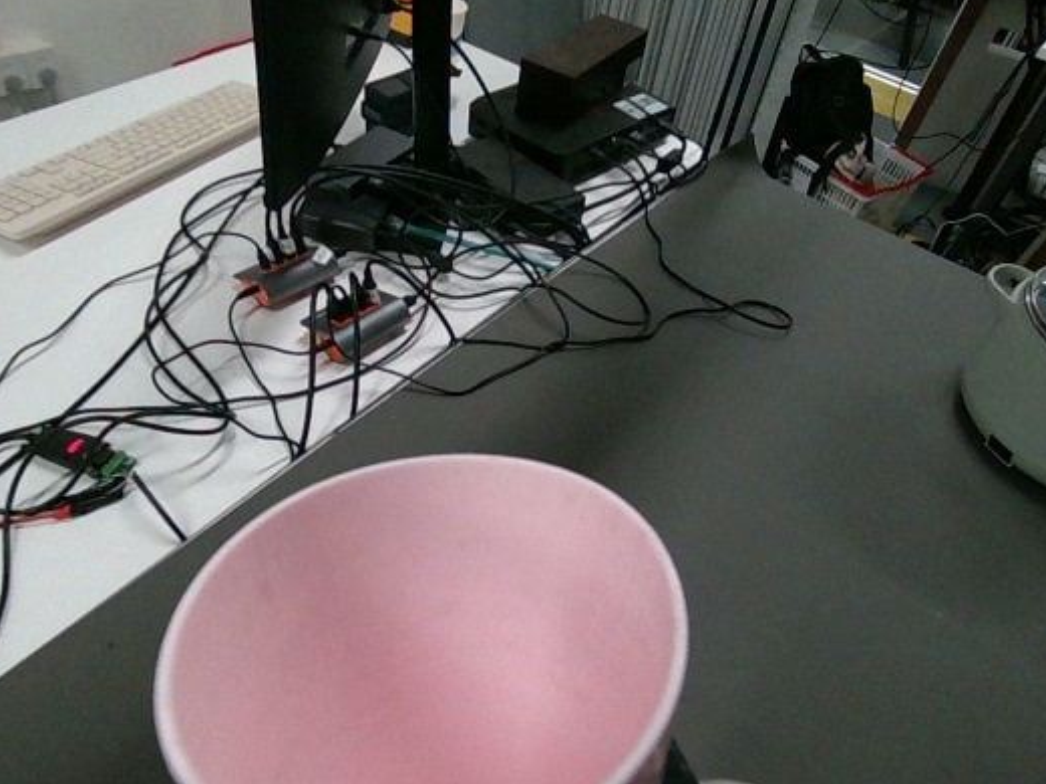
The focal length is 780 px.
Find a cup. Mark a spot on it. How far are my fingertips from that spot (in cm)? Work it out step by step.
Where the fingertips would meet: at (466, 769), depth ≈ 16.4 cm
Cup: at (429, 648), depth ≈ 15.6 cm
Ahead = object depth - fingertip depth = 15.6 - 16.4 = -0.8 cm
Right of the fingertips ≈ -0.7 cm
Down from the fingertips ≈ -2.8 cm
Distance = sqrt(ahead^2 + right^2 + down^2) = sqrt((-0.8)^2 + (-0.7)^2 + (-2.8)^2) = 3.0 cm
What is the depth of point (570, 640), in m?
0.145
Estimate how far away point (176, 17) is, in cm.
221.4
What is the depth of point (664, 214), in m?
1.033
